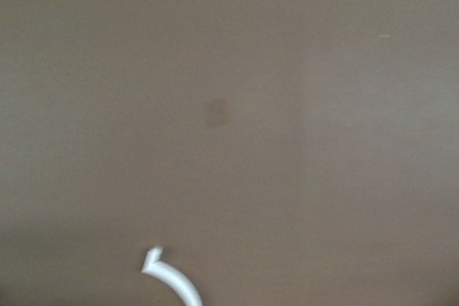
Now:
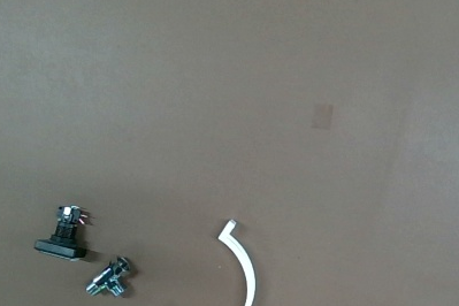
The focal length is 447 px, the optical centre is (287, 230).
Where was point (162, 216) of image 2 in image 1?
[77, 265]
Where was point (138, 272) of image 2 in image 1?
out of view
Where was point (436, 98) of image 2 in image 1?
[325, 64]
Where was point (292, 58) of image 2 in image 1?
[166, 59]
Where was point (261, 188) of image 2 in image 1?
[175, 204]
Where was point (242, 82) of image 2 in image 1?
[119, 98]
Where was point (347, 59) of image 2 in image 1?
[224, 46]
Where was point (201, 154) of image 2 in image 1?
[99, 187]
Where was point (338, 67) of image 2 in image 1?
[217, 57]
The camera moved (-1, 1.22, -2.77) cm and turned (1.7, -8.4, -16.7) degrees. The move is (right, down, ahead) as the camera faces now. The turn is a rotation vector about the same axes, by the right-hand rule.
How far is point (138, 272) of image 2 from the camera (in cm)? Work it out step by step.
Same point in image 1: out of view, so can't triangulate
Estimated depth ≈ 56.7 cm
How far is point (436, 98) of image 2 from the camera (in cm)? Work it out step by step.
Same point in image 1: (325, 64)
Lens distortion: small
Without the rotation = (325, 64) rotated by (-1.7, 8.4, 16.7) degrees = (436, 102)
Parallax in y = 102 - 98 = 4 px, too small to triangulate
Estimated depth ≈ 52.6 cm
